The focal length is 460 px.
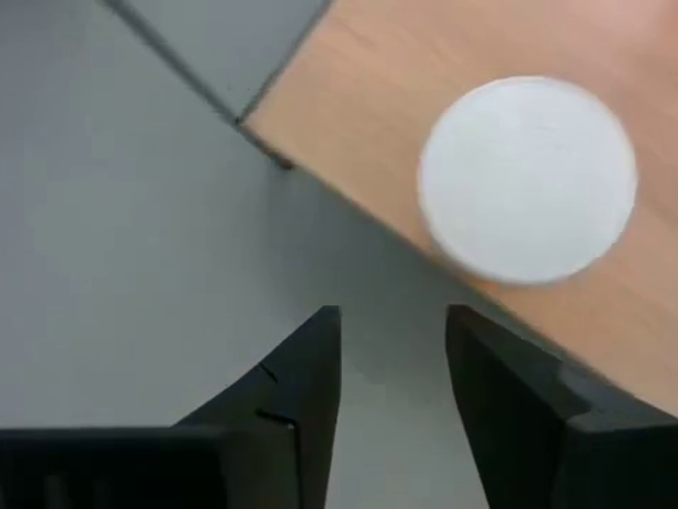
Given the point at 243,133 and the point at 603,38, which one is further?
the point at 243,133

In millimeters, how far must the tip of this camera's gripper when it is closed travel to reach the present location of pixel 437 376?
103

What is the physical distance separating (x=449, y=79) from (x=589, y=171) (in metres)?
0.090

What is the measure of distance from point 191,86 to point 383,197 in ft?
0.448

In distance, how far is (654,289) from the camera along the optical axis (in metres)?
0.148

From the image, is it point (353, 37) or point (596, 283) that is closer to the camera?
point (596, 283)

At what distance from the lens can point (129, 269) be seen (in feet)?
0.783

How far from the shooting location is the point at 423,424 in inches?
7.86

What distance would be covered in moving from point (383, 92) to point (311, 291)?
0.095m

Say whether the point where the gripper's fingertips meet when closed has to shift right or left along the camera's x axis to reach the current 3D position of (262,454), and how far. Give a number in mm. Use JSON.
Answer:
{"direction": "left", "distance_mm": 23}

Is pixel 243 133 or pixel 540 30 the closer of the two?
pixel 540 30

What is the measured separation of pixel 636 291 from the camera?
149 millimetres

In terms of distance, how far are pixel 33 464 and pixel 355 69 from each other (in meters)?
0.171

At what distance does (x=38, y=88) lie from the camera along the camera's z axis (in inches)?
10.42

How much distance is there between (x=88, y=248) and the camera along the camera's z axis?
24.5cm

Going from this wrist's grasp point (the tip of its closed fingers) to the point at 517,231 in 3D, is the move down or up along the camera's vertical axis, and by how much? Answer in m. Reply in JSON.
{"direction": "up", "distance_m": 0.023}

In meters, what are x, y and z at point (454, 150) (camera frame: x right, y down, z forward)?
(0.026, -0.023, 0.103)

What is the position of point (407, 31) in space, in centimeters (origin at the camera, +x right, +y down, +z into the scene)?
(2.7, -8.6, 17.7)

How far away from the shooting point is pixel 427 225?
0.340 feet

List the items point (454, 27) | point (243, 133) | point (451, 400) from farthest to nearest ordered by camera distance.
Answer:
point (243, 133) → point (451, 400) → point (454, 27)

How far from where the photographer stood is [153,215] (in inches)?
9.44

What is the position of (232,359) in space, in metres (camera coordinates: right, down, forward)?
(-0.050, 0.050, 0.221)

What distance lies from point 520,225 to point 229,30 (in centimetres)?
20.8

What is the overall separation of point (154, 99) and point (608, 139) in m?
0.226

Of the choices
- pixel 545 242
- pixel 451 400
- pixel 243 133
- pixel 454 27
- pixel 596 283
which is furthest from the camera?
pixel 243 133

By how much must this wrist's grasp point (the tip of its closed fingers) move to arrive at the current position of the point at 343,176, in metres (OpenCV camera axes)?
(-0.013, -0.048, 0.067)

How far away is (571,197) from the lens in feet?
0.317
